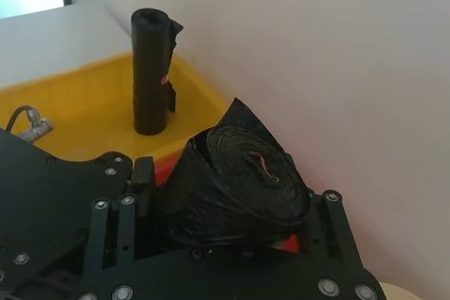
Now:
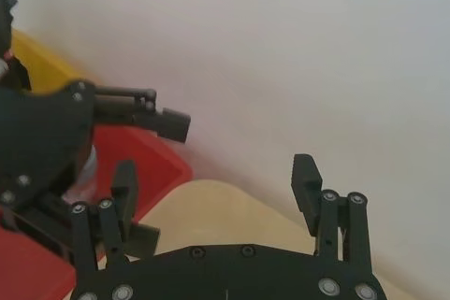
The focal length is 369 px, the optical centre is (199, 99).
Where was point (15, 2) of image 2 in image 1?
[181, 28]
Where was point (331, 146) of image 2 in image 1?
out of view
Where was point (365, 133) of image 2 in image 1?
out of view
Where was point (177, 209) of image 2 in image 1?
out of view
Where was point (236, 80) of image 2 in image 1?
[443, 164]
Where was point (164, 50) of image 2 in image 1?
[342, 105]
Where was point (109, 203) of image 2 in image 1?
on the gripper
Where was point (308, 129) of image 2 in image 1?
out of view
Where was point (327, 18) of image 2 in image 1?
out of view
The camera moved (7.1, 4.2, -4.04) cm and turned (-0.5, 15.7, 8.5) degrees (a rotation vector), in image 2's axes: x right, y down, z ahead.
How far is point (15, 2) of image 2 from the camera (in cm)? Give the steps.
Same point in image 1: (181, 28)
Lens distortion: small
Corrected for the turn = (181, 28) rotated by (0.5, -15.7, -8.5) degrees = (64, 32)
Disparity in x = 64 − 15 = 49 px
Pixels from centre = 64 − 199 = -135 px
Depth = (focal length × move right − pixels from centre × move ahead) / disparity = (369 × 7.1 − (-135) × (-4.04)) / 49 = (2619.9 − 545.4) / 49 = 2074.5 / 49 = 42.3 cm
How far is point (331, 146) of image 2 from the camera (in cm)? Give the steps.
Same point in image 1: out of view, so can't triangulate
Depth ≈ 31.5 cm
